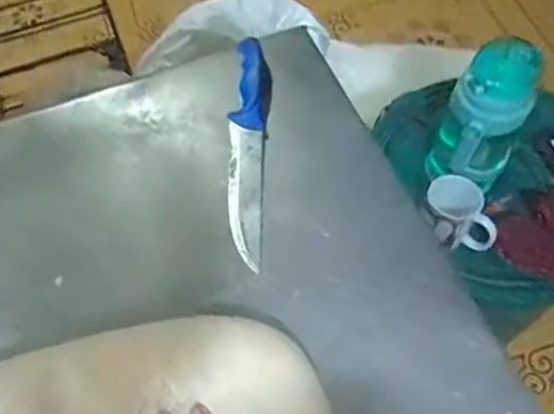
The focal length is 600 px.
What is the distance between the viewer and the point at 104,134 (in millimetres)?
708

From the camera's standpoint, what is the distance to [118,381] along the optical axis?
1.713 ft

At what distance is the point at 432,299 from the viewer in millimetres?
606

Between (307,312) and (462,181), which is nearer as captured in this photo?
(307,312)

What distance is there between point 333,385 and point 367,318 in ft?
0.248

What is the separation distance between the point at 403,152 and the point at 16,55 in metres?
1.257

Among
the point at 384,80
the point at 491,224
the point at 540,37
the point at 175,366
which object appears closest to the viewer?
the point at 175,366

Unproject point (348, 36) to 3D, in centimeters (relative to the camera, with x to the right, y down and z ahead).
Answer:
(22.7, -53.9, 191.1)

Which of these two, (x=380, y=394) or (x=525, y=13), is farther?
(x=525, y=13)

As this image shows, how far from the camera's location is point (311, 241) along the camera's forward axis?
65.2 centimetres

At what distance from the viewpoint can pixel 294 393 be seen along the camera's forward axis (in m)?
0.508

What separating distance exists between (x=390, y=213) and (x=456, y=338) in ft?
0.491

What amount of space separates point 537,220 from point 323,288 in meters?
0.551

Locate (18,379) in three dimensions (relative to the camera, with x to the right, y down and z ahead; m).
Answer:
(-0.230, 0.153, 0.527)

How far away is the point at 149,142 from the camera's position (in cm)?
71.8

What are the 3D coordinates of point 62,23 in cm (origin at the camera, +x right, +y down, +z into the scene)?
(-64.4, -55.0, 179.0)

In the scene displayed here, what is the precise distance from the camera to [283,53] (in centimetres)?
77.7

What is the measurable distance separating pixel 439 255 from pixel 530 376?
2.895 ft

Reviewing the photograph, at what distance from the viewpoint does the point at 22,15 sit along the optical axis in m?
1.731

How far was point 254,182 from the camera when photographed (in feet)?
2.257

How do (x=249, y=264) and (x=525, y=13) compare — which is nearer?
(x=249, y=264)

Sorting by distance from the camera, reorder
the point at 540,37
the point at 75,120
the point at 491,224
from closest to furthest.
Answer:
the point at 75,120
the point at 491,224
the point at 540,37

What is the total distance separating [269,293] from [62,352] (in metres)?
0.212
